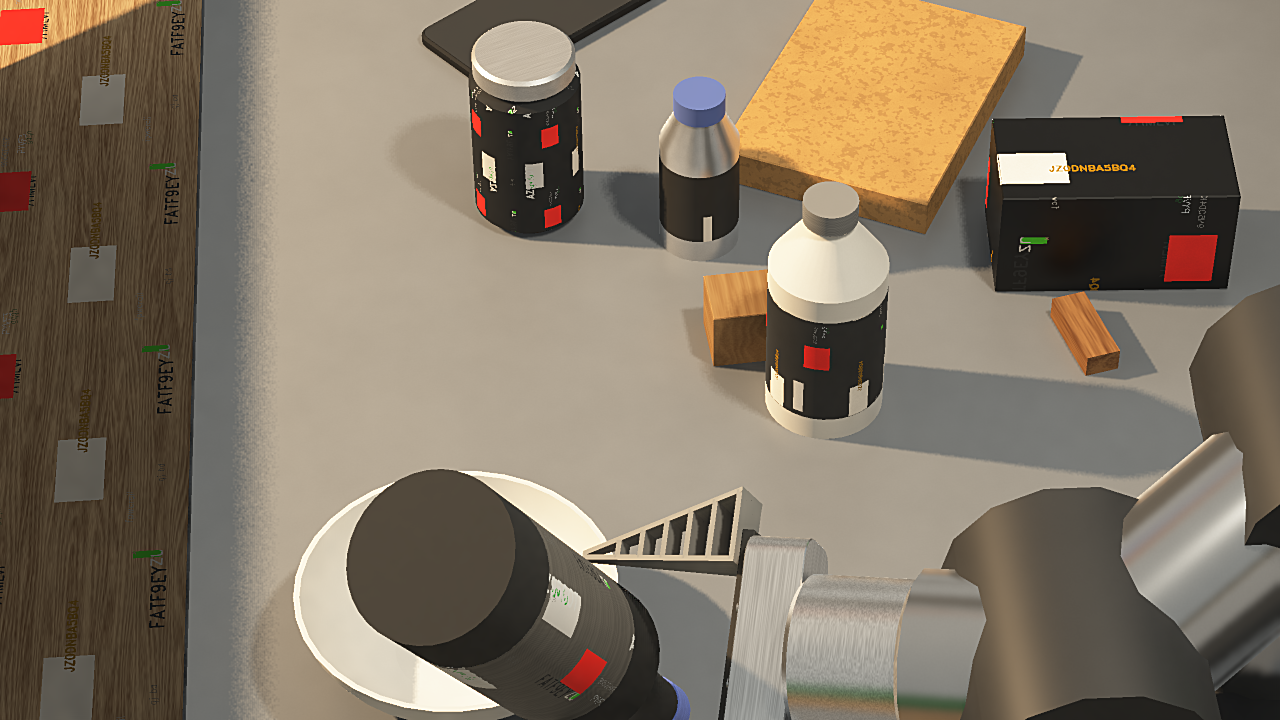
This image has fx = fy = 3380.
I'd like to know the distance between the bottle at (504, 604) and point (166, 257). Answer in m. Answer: approximately 1.55 m
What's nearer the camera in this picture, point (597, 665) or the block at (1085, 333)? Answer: point (597, 665)
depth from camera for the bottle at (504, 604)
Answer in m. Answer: approximately 1.39 m
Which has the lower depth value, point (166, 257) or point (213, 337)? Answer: point (213, 337)
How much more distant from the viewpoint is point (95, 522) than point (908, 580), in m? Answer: approximately 1.19 m
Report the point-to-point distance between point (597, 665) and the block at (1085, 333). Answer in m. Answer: approximately 0.52 m
